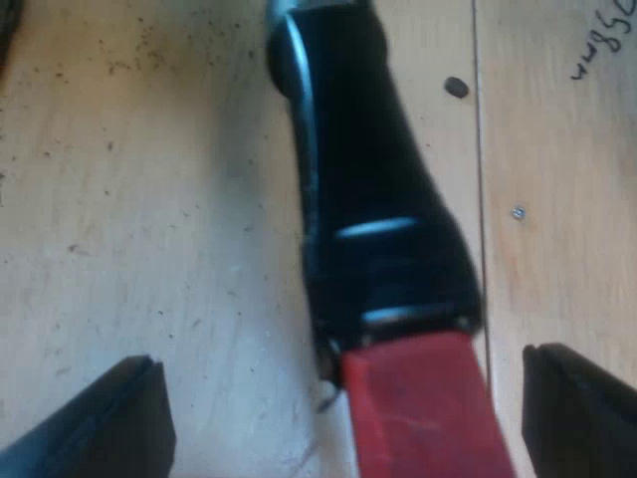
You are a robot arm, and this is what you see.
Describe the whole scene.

A blurry, glossy black object with a red end lies across a worn, light wooden surface with a seam running along it. Dark specks, a small metallic dot and some handwriting can be seen on the wood. Two dark gripper fingers reach in from the lower left and lower right.

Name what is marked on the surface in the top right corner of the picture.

Dark handwriting

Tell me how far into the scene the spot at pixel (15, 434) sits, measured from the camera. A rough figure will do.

It's 0.24 m away.

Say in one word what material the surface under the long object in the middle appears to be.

Wood

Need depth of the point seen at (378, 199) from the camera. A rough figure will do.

Roughly 0.14 m.

